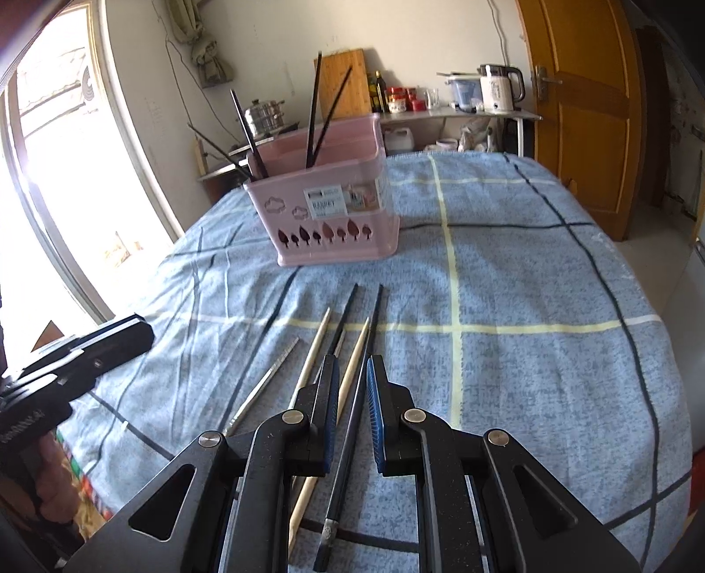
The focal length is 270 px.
How much farther into the scene does point (x=194, y=237) lie than the blue checked tablecloth located at (x=528, y=273)?
[a] 55.4cm
[b] 27.6cm
[c] 111.1cm
[d] 13.8cm
b
How much farther into the scene does point (x=261, y=158) lie than point (x=441, y=483)?
[a] 23.4cm
[b] 16.1cm
[c] 11.0cm
[d] 7.6cm
a
How much farther into the scene does point (x=397, y=237) lie than point (x=170, y=385)?
[a] 5.6cm
[b] 4.0cm
[c] 8.0cm
c
How much farther into the scene does point (x=237, y=226) lie than point (x=333, y=159)?
[a] 18.5cm
[b] 40.0cm
a
Give an estimate of the distance between the blue checked tablecloth located at (x=528, y=273) and point (x=170, y=385).
[a] 36.5cm
[b] 61.0cm
[c] 21.8cm
[d] 13.1cm
a
Tell me the distance between point (x=237, y=226) and point (x=441, y=483).
[a] 86.9cm
[b] 27.1cm
[c] 15.2cm
[d] 48.6cm
d
